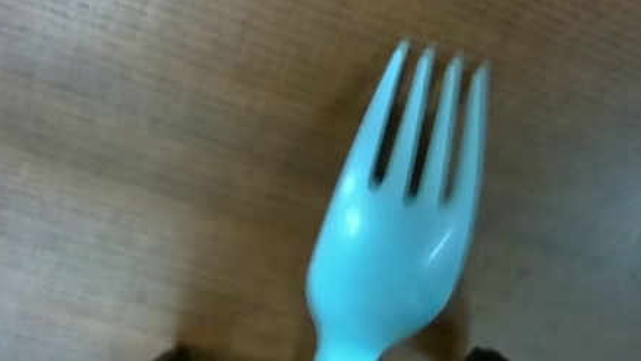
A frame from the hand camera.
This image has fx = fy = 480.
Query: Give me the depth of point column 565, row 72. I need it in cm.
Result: 8.5 cm
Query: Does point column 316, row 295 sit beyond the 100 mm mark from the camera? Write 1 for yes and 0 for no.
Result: 0
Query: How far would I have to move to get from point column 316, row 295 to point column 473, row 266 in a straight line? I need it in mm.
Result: 33 mm
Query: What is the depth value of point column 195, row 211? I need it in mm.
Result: 89 mm
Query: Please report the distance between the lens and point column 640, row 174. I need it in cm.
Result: 9.1 cm
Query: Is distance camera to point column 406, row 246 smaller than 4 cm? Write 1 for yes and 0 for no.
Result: 0
